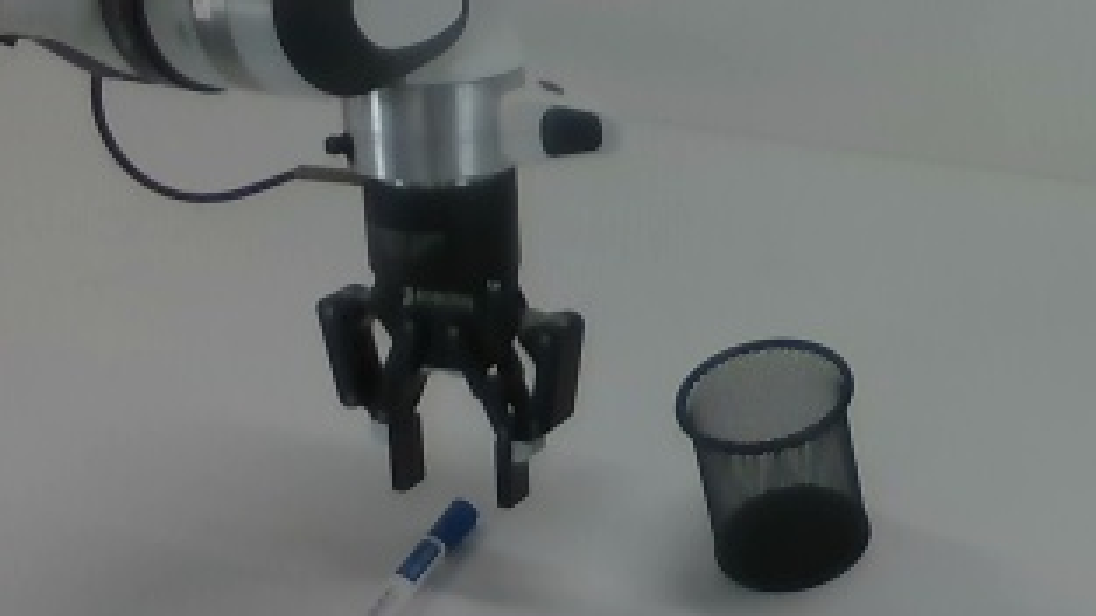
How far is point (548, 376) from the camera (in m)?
1.043
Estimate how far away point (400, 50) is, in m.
0.927
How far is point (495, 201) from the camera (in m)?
1.032
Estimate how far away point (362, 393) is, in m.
1.091
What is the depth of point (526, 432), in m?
1.064
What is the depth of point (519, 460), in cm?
107.1
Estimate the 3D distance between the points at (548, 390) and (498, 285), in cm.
5.7
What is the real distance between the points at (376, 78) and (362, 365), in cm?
22.4
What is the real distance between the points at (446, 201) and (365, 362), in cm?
13.7
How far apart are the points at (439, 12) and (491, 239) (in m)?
0.133
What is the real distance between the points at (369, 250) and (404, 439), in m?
0.113
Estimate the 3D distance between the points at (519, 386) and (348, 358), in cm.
9.1
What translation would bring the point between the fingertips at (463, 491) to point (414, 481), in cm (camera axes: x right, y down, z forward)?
-2.7, -0.4, 1.0
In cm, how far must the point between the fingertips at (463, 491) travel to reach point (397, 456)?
3.8
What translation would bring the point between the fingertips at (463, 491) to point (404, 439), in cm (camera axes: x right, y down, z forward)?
-3.0, -2.7, -0.3
